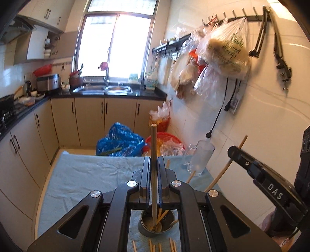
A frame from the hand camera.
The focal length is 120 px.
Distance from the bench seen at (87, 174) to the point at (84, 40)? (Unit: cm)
Roughly 193.8 cm.
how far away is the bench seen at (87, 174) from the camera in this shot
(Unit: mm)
About 386 mm.
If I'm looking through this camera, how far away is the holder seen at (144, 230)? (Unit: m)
It's about 0.208 m away.
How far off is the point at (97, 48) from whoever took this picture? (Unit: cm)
Maybe 136.1 cm.
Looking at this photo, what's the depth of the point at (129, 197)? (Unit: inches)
Somewhere near 2.7 in.
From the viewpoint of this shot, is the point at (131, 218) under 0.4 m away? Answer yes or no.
Yes.
